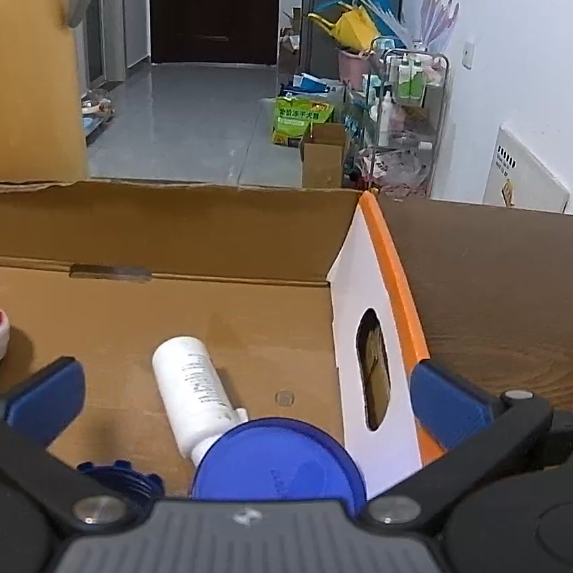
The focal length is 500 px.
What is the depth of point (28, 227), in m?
0.32
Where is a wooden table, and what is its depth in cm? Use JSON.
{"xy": [551, 331], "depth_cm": 28.9}
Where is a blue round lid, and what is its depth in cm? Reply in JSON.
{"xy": [279, 463], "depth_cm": 17.1}
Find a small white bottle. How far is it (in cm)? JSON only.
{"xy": [194, 385], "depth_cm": 21.4}
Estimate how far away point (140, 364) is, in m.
0.26
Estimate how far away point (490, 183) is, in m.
1.28
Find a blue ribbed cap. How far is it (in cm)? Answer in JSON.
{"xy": [116, 474], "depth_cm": 17.8}
